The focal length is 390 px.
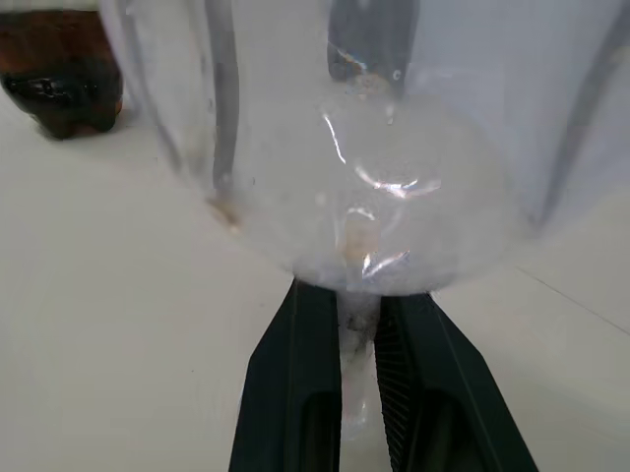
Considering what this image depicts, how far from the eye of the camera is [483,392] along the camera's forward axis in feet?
0.202

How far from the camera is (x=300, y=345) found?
2.54 inches

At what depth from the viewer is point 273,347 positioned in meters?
0.064

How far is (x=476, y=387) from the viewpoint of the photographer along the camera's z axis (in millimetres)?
62

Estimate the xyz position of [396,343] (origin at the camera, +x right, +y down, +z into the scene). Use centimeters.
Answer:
(1.5, 1.9, 6.8)

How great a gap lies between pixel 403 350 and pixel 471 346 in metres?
0.012

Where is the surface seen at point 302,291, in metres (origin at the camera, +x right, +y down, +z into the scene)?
(-0.001, 0.010, 0.072)

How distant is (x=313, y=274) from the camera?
73mm

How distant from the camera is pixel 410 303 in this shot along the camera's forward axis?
71 mm

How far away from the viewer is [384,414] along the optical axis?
0.075m

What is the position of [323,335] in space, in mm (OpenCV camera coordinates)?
(2, 17, 65)

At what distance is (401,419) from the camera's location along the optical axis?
0.219ft

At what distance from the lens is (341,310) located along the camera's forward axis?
0.075 metres
